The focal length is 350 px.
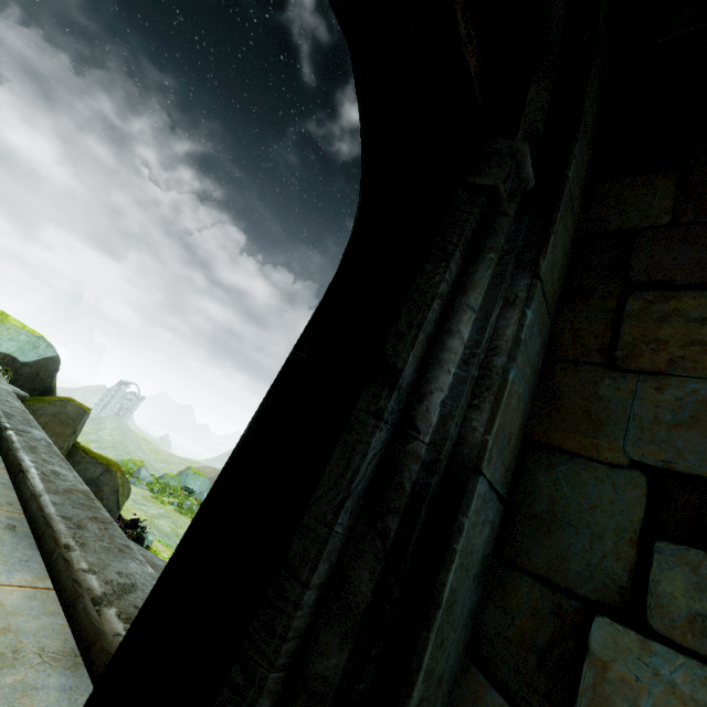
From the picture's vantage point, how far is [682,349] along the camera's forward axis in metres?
1.48

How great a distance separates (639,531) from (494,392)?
0.77 m

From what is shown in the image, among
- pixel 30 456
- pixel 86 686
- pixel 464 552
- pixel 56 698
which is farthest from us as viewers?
pixel 30 456

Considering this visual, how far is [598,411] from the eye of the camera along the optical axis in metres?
1.51

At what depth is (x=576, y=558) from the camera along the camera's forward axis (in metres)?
1.29

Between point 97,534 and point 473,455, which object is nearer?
point 473,455

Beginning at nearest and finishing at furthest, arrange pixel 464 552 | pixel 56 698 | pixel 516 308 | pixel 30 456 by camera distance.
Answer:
pixel 464 552, pixel 516 308, pixel 56 698, pixel 30 456

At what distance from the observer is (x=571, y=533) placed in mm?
1333

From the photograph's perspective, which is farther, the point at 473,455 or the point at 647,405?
the point at 647,405

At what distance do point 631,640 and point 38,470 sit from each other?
514 cm

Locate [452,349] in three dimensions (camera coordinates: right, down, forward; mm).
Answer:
(291, -11, 1041)

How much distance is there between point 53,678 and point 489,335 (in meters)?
2.66

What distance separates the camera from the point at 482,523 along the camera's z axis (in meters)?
1.07

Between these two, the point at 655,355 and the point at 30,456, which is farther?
the point at 30,456

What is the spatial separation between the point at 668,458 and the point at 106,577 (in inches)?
130

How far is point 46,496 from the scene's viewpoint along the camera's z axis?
328 cm

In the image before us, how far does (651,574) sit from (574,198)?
1507 millimetres

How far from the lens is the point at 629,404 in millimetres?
1469

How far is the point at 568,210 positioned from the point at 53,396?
19.4m

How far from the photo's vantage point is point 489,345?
117 centimetres

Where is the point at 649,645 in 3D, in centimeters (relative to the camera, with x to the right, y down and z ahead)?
(91, 90, 109)

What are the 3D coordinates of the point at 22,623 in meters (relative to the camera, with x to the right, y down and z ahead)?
(-1.90, 1.55, 2.03)

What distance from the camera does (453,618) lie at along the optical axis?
0.97 m
